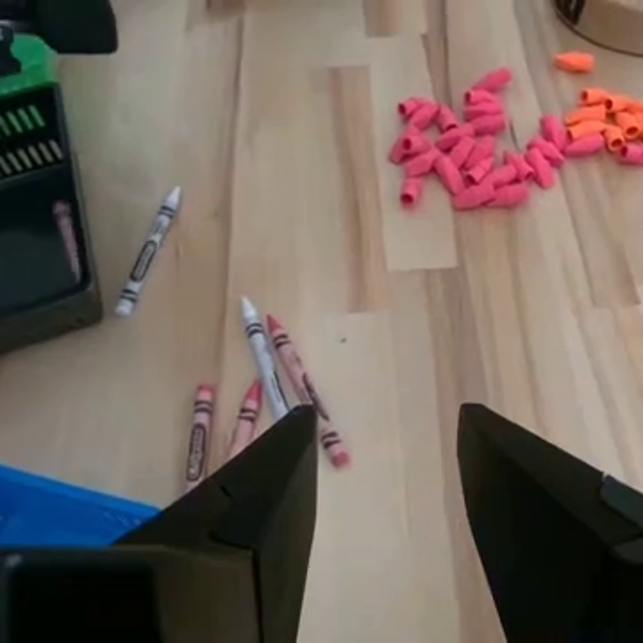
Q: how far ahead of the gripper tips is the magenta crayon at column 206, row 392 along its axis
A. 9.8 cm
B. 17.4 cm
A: B.
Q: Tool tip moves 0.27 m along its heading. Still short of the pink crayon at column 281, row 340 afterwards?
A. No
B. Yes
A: A.
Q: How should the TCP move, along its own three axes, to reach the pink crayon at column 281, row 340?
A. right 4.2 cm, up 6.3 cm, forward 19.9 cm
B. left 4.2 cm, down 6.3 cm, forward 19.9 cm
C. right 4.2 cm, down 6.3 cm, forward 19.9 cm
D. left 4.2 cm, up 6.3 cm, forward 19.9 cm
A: B.
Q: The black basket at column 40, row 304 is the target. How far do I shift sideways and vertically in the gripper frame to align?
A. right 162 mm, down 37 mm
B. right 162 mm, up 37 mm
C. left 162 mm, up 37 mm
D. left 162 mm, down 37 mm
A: D.
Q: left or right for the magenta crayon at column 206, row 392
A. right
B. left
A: B.
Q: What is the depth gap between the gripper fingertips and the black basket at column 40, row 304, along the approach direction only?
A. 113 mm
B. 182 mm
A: B.
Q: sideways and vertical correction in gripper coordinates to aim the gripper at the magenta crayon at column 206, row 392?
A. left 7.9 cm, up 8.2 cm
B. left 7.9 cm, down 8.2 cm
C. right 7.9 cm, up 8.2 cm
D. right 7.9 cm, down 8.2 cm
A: B.
